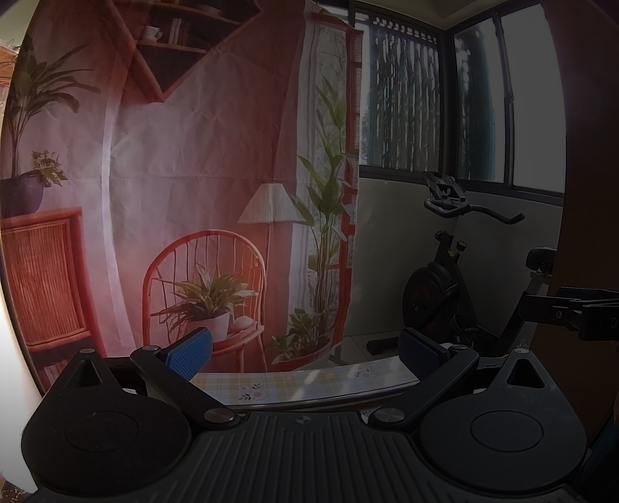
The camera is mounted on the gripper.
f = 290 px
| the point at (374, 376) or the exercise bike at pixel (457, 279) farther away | the exercise bike at pixel (457, 279) |
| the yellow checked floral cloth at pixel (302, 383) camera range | 2.1 feet |
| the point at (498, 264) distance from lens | 4.2 feet |
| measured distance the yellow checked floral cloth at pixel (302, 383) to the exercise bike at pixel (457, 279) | 3.2 feet |
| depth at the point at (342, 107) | 3.3 feet |
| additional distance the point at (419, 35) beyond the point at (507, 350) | 2.0 feet |
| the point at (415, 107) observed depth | 5.4 feet |
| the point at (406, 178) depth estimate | 5.4 feet |
